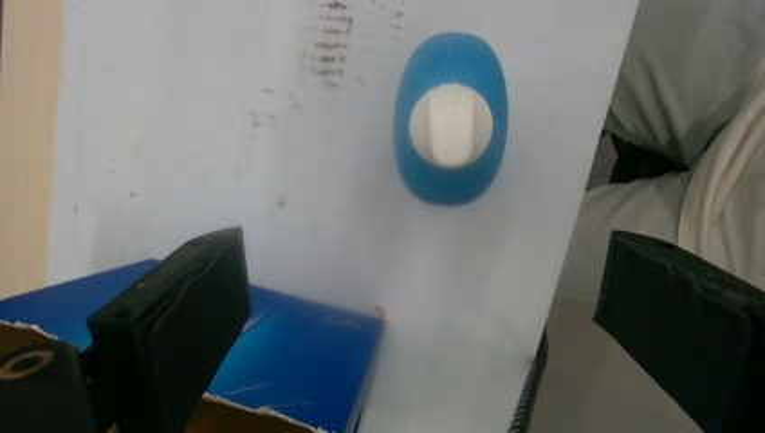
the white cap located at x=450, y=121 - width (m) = 0.032
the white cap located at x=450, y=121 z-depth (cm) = 14.6
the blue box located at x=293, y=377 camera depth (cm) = 25.9
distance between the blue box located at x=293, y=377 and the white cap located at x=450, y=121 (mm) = 201
